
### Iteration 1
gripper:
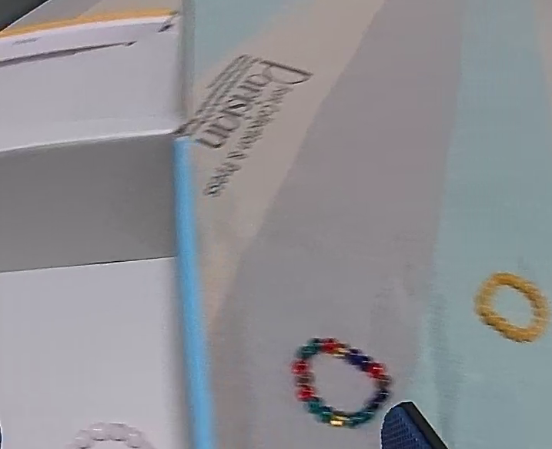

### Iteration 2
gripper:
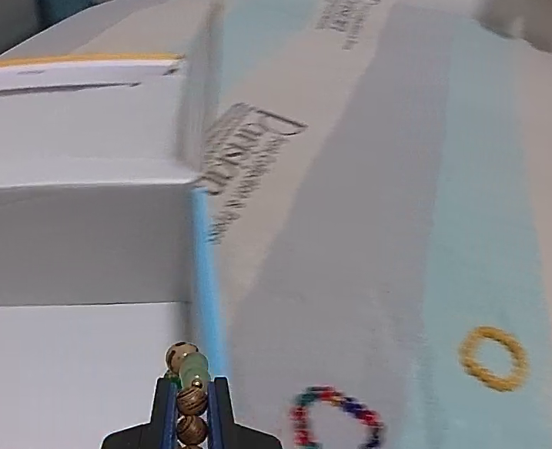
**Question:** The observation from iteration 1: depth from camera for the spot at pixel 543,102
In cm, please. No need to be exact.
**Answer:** 59 cm

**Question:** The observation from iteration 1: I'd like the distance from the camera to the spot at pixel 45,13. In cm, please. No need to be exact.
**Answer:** 76 cm

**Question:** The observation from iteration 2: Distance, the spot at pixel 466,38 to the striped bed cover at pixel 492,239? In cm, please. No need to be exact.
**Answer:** 65 cm

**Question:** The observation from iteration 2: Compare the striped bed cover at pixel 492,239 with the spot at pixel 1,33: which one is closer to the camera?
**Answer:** the striped bed cover at pixel 492,239

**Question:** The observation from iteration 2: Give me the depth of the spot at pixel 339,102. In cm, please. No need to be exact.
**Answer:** 68 cm

